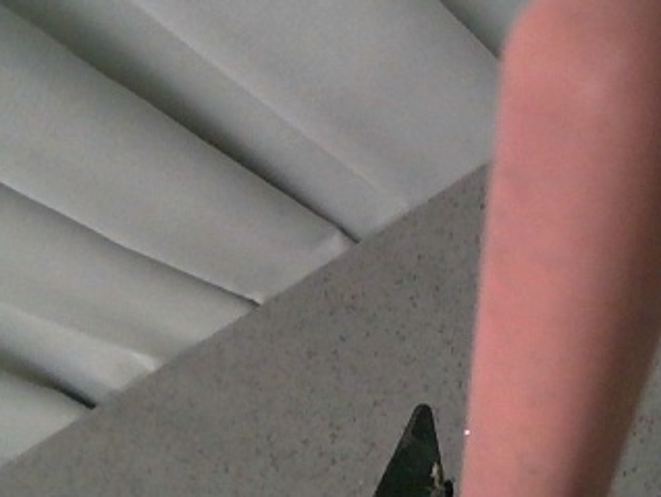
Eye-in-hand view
How far off is pixel x=104, y=15 from whoever took this picture in meters? Return JSON.
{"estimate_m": 0.383}
Depth reading at pixel x=358, y=267 in meters? Return JSON.
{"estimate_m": 0.489}
What depth does the camera see pixel x=316, y=350 at in meters? Return JSON.
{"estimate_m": 0.484}
